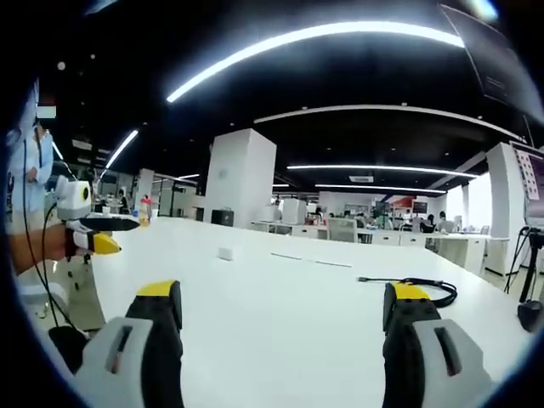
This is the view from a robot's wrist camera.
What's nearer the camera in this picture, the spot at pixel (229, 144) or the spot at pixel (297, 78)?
the spot at pixel (297, 78)
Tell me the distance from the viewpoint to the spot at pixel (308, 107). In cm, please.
265 centimetres
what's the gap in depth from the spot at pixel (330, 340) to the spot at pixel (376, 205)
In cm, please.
545 centimetres
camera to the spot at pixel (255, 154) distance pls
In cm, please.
359 centimetres
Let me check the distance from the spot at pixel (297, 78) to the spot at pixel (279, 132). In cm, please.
172 centimetres
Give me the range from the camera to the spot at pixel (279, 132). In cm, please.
378 centimetres
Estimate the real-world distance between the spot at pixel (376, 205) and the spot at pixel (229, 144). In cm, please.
505 centimetres
